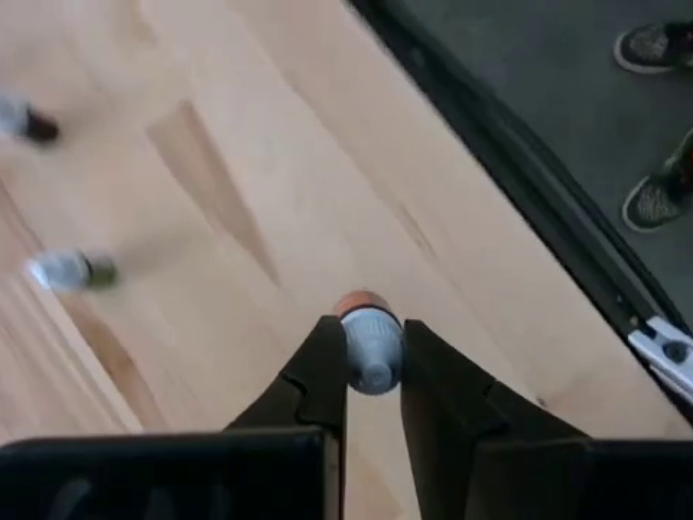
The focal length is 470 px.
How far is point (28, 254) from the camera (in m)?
0.269
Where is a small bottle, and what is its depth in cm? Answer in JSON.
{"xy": [0, 110], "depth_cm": 22.9}
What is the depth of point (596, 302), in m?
0.239
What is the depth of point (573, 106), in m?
1.052
